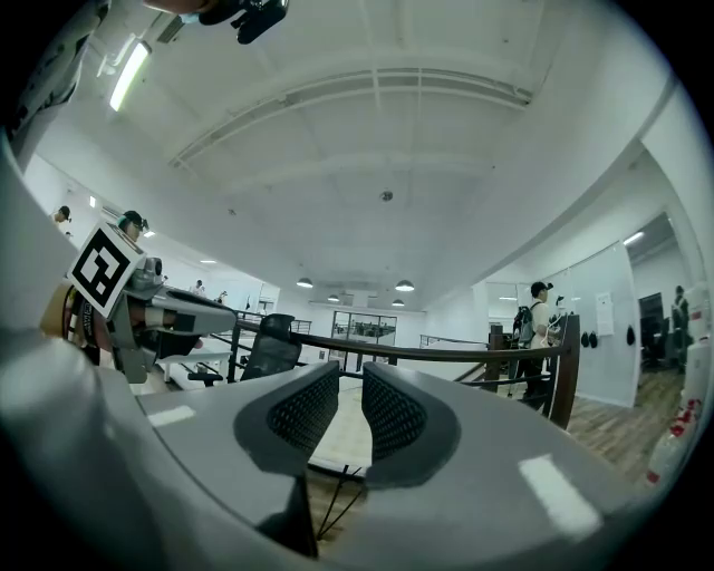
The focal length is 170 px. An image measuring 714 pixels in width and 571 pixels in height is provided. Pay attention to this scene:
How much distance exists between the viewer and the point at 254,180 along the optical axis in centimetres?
276.7

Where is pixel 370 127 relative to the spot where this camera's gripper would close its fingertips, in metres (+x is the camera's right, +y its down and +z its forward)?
(0.231, -2.198, 1.768)

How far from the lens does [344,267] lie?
18.691 feet

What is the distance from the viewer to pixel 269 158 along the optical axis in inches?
93.43

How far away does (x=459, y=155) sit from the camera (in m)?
1.976

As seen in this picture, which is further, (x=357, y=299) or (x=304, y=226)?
(x=357, y=299)

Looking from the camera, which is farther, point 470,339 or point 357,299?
point 357,299

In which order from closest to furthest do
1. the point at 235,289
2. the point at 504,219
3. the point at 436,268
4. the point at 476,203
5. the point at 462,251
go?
the point at 504,219
the point at 476,203
the point at 462,251
the point at 436,268
the point at 235,289

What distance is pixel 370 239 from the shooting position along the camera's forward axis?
4.257 m

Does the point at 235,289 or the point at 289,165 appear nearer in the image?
the point at 289,165

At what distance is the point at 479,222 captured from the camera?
2471mm

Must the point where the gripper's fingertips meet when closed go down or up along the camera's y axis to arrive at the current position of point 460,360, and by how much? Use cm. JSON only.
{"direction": "down", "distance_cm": 49.8}

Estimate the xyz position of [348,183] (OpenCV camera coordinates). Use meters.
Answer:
(-0.116, -1.769, 2.818)

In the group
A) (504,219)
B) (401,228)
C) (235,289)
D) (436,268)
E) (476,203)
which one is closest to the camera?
(504,219)

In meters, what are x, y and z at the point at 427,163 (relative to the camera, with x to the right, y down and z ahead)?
(1.155, -1.858, 2.231)

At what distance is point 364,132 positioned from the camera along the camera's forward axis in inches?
76.58

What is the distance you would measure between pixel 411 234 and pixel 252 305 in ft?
20.147

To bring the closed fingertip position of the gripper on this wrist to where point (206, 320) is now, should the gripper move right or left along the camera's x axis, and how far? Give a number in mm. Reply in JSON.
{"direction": "left", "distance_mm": 146}

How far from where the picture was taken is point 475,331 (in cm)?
302.2

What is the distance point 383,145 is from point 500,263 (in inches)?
96.18

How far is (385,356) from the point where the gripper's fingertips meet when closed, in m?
1.108

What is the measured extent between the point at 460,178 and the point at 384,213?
1.617m

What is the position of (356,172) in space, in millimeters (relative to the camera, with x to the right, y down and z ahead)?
(25, -1854, 2594)

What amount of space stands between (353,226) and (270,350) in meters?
3.436

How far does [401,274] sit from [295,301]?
4.480m

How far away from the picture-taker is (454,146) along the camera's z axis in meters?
1.877

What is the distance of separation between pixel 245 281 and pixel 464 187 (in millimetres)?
7684
